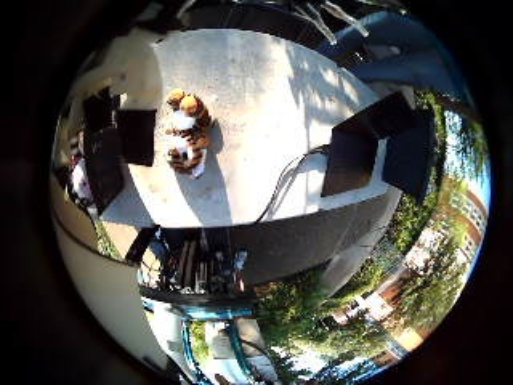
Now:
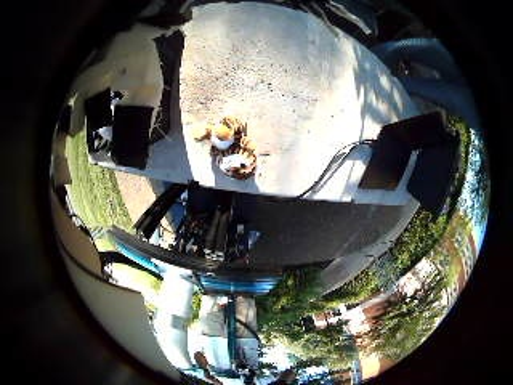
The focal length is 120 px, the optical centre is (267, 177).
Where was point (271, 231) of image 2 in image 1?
[258, 248]
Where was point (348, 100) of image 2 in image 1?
[285, 111]
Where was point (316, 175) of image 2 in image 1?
[267, 197]
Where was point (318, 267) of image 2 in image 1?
[318, 269]
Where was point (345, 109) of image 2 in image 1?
[282, 123]
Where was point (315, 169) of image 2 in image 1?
[263, 192]
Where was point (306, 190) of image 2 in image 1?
[262, 213]
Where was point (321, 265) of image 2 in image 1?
[321, 267]
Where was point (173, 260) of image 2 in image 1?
[157, 294]
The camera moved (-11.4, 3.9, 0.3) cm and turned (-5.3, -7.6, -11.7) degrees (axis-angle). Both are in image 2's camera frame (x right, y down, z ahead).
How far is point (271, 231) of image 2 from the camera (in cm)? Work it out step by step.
In image 1: (258, 248)
Lens distortion: too large to triangulate
Estimated depth: about 118.8 cm
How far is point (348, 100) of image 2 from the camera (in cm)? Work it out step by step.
In image 1: (285, 111)
Lens distortion: too large to triangulate
Estimated depth: about 26.2 cm
